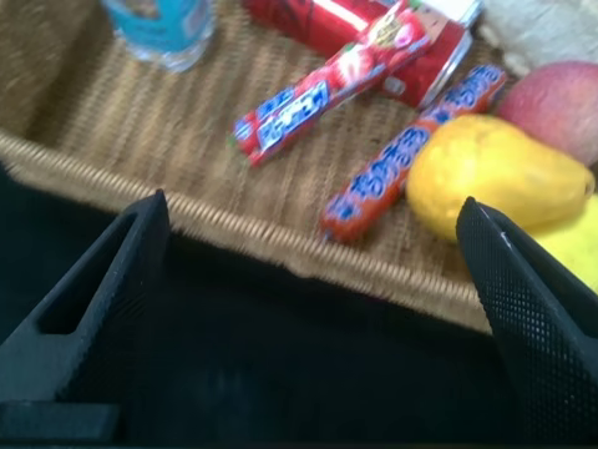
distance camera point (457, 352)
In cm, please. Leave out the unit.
26.2
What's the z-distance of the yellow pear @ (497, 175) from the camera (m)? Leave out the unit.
0.207
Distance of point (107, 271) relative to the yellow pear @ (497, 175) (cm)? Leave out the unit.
18.8
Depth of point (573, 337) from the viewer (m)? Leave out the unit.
0.079
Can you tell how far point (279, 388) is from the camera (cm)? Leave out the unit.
24.2
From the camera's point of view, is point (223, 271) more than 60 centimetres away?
No.
